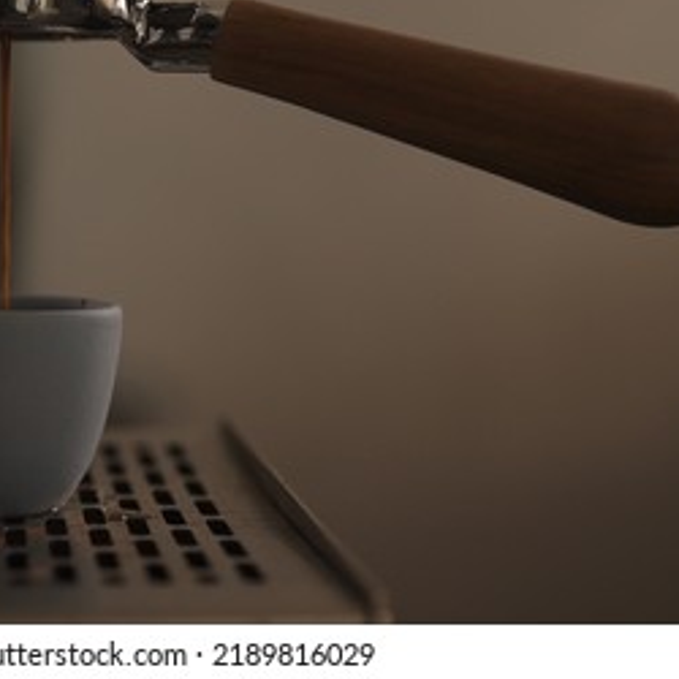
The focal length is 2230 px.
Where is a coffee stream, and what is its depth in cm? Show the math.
Pixel: (6, 172)
Edge pixels: (6, 36), (6, 308)
Apparent size = 308 - 36 = 272 px
Real size: about 7.1 cm
Distance from the camera = focal length * real size / apparent size = 2230 * 7.1 / 272 = 58.2 cm
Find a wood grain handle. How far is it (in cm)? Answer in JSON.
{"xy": [490, 109], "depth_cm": 49.7}
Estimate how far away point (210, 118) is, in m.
0.67
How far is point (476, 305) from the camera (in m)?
0.67
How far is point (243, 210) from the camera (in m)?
0.67
